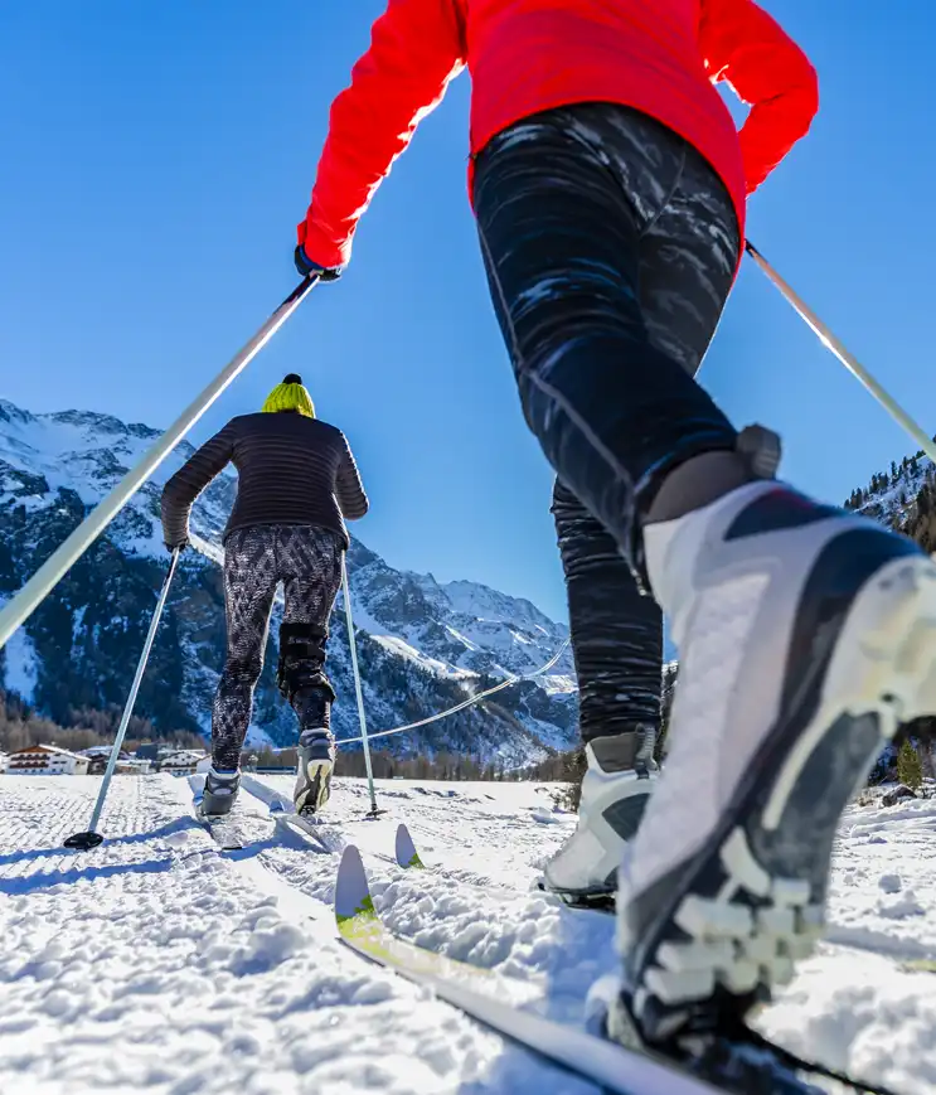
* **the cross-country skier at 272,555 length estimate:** 1.50m
